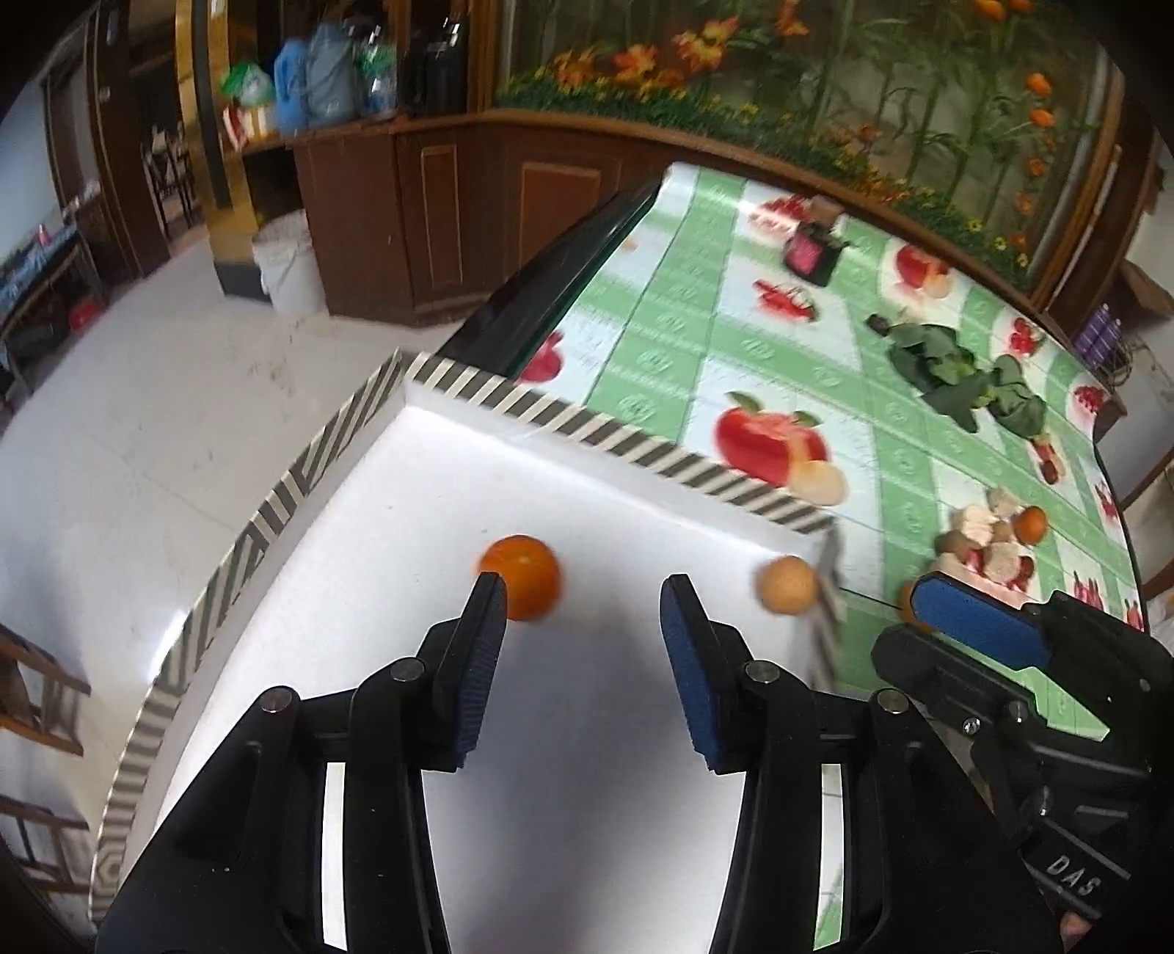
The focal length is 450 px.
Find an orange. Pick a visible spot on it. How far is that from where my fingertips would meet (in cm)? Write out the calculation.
Where the fingertips would meet: at (581, 597), depth ≈ 13.1 cm
Orange: at (523, 577), depth ≈ 15.9 cm
Ahead = object depth − fingertip depth = 15.9 − 13.1 = 2.8 cm
Right of the fingertips ≈ -2.1 cm
Down from the fingertips ≈ 0.0 cm
Total distance = √(ahead² + right² + down²) = √(2.8² + (-2.1)² + 0.0²) = 3.5 cm
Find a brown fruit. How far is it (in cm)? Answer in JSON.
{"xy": [787, 584], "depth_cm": 17.8}
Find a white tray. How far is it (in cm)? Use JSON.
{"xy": [294, 470], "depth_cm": 15.2}
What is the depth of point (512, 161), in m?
1.047
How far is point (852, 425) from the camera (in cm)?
28.0
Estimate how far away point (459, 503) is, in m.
0.198
